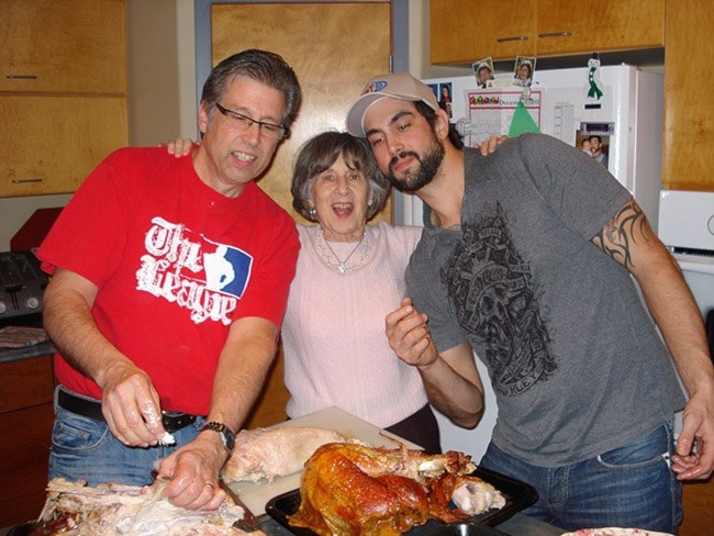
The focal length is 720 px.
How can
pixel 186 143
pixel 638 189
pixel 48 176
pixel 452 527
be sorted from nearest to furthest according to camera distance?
1. pixel 452 527
2. pixel 186 143
3. pixel 638 189
4. pixel 48 176

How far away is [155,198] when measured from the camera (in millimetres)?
1852

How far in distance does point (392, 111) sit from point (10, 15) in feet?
6.68

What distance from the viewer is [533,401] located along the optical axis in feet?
5.56

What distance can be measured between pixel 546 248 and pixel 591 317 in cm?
19

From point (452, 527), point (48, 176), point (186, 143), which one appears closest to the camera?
point (452, 527)

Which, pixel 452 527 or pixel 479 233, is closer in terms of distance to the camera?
pixel 452 527

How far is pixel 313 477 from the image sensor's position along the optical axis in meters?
1.34

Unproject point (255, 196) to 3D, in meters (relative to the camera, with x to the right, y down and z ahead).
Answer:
(-0.28, -0.20, 2.01)

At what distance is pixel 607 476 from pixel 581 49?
1.77 metres

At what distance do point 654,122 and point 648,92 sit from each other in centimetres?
12

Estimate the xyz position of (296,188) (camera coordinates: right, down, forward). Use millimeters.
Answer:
(-194, -254, 2293)

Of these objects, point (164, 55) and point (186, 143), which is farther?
point (164, 55)

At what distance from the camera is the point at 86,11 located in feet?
10.8

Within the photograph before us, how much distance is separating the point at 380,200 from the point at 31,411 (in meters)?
1.73

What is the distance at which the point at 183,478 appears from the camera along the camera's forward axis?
1.22 meters

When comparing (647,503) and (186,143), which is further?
(186,143)

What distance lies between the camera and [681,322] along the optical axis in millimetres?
1537

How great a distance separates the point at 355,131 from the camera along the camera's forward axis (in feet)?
6.92

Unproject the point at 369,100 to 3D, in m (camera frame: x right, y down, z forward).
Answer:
(0.03, -0.46, 1.98)

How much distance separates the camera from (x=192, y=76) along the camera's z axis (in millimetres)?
3641

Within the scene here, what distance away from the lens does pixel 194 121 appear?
145 inches

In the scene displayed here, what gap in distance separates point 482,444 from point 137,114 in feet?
7.39
